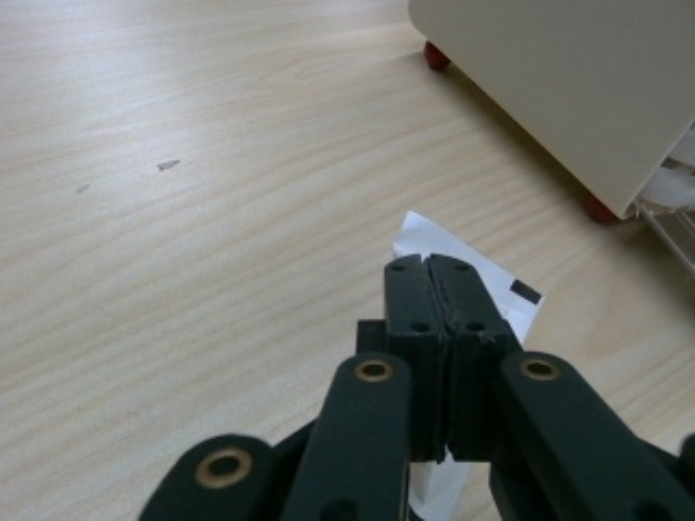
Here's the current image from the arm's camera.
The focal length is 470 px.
Quick check: how far is the surface at 567,411 from the surface at 678,144? I need it in mm. Digits only.
131
Estimate the distance from the camera to the surface at 120,426. I need it in mm. Digits only.
140
Need depth of the surface at 602,44 from the camera. I need it in mm. Digits only.
153
Estimate how far from the lens the surface at 29,70 is. I need it in mm. Digits only.
234
